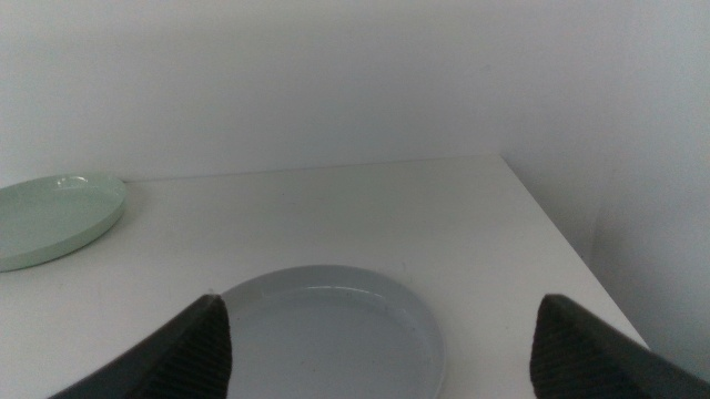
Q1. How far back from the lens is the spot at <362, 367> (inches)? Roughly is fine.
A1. Estimated at 13 inches.

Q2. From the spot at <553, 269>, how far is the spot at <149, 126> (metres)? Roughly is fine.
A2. Roughly 0.49 metres in a straight line.

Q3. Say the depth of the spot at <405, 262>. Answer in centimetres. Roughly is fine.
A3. That's 45 centimetres.

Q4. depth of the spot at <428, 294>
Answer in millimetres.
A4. Roughly 409 millimetres from the viewpoint.

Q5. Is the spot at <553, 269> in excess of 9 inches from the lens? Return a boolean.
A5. True

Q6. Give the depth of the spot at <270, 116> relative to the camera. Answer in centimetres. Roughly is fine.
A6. The camera is 63 centimetres from the spot at <270, 116>.

